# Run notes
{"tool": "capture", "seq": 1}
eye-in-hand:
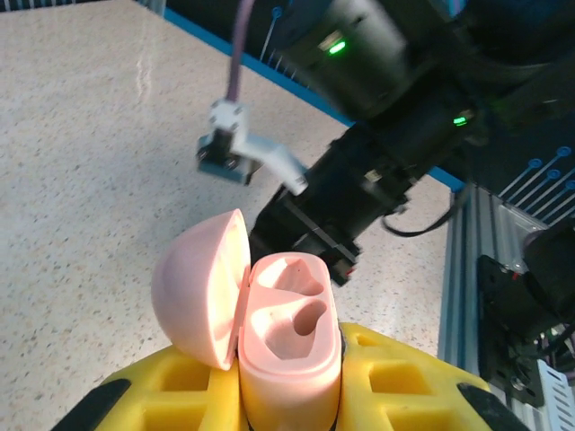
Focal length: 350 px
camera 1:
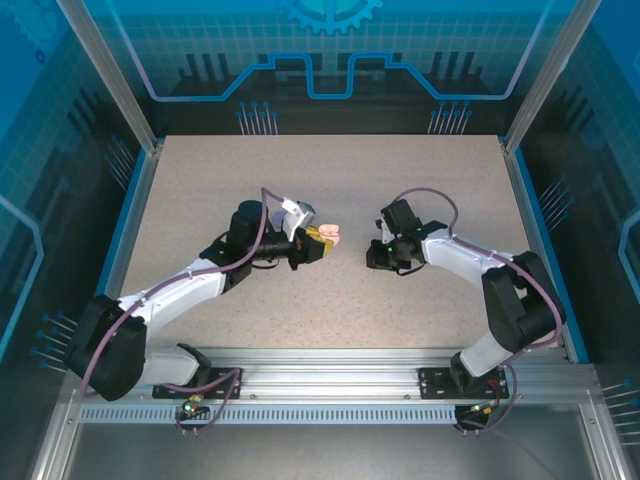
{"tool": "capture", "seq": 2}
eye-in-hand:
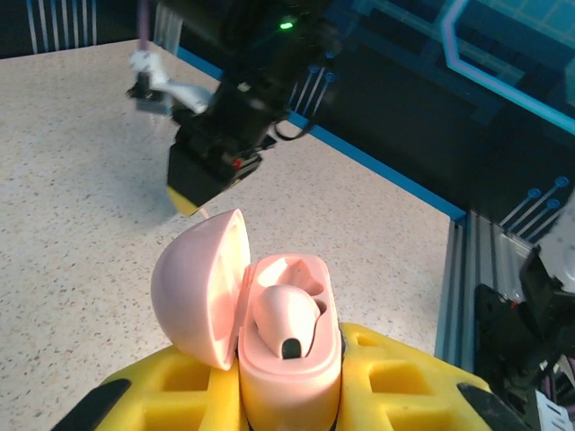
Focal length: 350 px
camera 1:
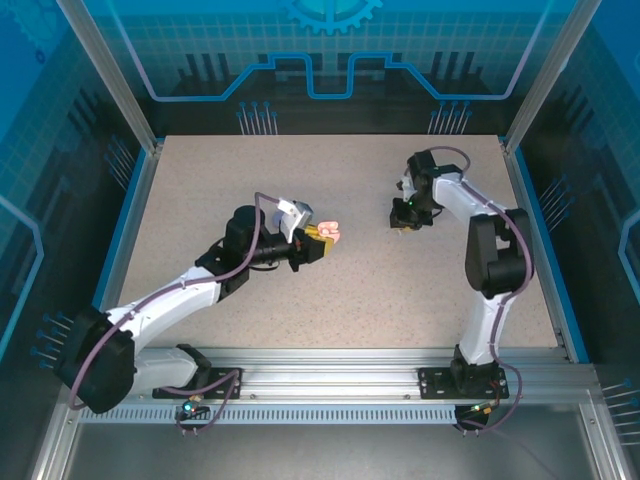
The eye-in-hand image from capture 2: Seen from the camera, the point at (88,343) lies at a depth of 11 inches.
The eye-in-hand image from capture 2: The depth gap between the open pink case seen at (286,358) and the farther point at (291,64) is 8 inches.
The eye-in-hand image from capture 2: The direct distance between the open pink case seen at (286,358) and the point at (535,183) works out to 28 inches.
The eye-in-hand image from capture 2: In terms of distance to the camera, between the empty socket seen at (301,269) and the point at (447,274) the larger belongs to the point at (447,274).
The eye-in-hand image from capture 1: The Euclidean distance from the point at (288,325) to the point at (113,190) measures 13 inches.
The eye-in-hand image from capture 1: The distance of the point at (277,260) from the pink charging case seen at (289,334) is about 1 inch.
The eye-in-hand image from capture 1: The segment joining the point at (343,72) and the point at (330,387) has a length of 6 inches.
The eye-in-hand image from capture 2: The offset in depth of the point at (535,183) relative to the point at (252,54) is 14 inches.
